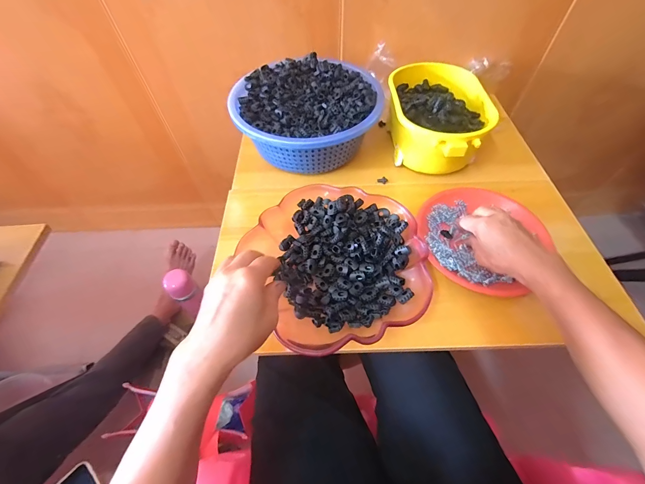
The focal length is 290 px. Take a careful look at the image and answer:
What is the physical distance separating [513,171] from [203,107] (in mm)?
702

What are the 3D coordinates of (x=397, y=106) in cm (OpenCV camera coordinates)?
(13.0, -23.6, 50.2)

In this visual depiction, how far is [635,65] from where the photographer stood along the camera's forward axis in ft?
3.06

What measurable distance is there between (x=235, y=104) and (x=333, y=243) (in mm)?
320

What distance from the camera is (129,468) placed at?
0.22m

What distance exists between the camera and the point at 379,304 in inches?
14.91

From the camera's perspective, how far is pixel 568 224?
47.9cm

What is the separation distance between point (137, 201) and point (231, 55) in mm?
611

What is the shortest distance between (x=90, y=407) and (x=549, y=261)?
35.24 inches

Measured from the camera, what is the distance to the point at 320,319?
37.1cm

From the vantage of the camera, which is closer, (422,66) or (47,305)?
(422,66)

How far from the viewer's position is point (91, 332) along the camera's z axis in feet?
3.37

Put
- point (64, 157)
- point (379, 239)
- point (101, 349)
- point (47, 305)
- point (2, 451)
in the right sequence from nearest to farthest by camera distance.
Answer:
point (379, 239)
point (2, 451)
point (64, 157)
point (47, 305)
point (101, 349)

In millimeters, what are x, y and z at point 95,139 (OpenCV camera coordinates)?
(-613, -279, 784)

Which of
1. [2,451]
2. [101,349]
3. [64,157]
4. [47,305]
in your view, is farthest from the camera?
[101,349]

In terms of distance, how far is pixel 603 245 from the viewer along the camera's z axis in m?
1.13

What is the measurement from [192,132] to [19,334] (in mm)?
808

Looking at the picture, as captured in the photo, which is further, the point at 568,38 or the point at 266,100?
the point at 568,38

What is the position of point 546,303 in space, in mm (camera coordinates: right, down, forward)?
(255, 70, 330)

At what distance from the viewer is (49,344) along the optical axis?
0.94 meters

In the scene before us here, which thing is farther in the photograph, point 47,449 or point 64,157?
point 64,157

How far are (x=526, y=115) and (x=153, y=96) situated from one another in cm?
136.5

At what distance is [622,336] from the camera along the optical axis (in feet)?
0.93
